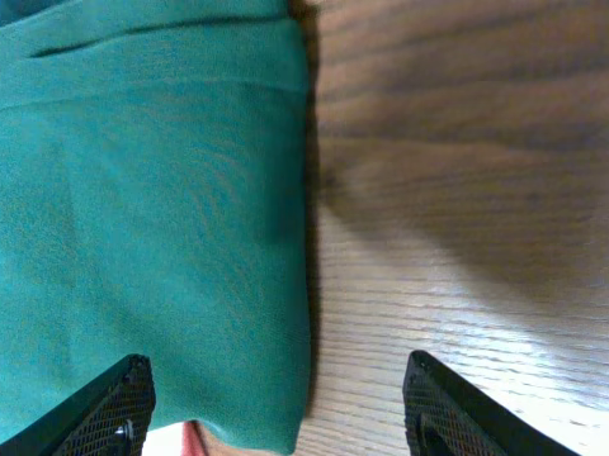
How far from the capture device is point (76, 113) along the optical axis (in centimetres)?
12.9

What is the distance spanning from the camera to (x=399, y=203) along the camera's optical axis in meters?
0.141

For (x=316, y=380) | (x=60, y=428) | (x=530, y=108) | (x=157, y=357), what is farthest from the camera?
(x=316, y=380)

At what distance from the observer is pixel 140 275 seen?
0.136 metres

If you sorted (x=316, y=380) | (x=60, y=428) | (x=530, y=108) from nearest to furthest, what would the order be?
(x=60, y=428), (x=530, y=108), (x=316, y=380)

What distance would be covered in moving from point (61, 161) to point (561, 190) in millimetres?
152

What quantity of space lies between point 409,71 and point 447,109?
0.018m

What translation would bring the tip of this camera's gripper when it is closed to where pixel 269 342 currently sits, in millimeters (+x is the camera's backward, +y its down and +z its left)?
(-47, 6, 3)

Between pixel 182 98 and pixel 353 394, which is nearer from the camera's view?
pixel 182 98

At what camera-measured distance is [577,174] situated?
115 mm

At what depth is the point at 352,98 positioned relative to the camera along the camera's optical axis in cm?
14.6

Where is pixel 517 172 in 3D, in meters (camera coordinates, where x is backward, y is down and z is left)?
(-0.122, -0.016, -0.060)

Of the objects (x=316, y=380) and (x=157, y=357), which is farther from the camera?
(x=316, y=380)

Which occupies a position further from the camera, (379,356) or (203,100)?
(379,356)

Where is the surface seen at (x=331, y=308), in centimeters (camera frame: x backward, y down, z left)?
(-15.8, 3.1, -1.0)

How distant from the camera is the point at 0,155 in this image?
132 millimetres

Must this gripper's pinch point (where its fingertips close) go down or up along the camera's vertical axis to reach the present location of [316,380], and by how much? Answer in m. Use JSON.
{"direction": "down", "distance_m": 0.027}

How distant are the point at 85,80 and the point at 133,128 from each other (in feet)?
0.073

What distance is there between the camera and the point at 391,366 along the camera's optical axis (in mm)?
148

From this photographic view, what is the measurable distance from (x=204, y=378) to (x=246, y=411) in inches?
0.76

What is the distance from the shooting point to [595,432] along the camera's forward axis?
0.389 feet

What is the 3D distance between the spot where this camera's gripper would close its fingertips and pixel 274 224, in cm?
5.6

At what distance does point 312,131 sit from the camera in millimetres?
155

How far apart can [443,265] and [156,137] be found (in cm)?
10.0

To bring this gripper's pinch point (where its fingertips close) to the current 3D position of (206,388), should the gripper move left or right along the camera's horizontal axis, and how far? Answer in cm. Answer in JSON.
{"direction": "left", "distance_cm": 2.5}

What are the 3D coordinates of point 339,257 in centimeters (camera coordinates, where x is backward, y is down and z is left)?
(-15.4, 1.1, -1.2)
